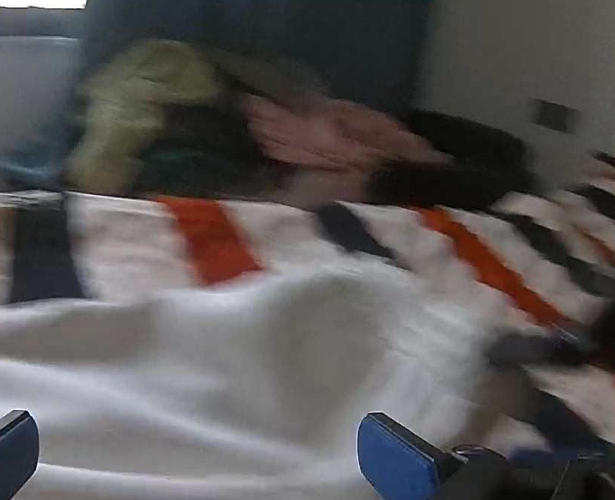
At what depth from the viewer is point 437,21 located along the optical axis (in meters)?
2.159

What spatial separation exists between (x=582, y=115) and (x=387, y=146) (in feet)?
2.293

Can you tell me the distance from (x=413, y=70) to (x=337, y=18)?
41.2 cm

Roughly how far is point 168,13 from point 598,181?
1322 millimetres

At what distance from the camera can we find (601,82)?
1557 mm

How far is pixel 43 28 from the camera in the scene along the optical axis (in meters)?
1.560

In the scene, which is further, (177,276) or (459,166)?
(459,166)

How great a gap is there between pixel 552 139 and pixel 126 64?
4.498ft

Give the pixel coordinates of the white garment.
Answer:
(194,363)

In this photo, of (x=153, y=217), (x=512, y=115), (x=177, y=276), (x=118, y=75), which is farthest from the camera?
(x=512, y=115)

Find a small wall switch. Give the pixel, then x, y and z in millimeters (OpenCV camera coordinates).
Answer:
(553, 115), at (847, -456, 1748)

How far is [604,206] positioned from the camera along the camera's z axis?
1.093 m

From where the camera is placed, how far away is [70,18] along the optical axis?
4.885 ft

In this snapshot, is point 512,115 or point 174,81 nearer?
point 174,81

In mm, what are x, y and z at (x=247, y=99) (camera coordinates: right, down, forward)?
(-156, -418, 1517)

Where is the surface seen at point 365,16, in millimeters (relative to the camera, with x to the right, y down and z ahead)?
(247, -886, 2021)

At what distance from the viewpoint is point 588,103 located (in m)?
1.615

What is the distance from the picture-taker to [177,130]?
54.14 inches

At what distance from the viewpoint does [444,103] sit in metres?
2.187
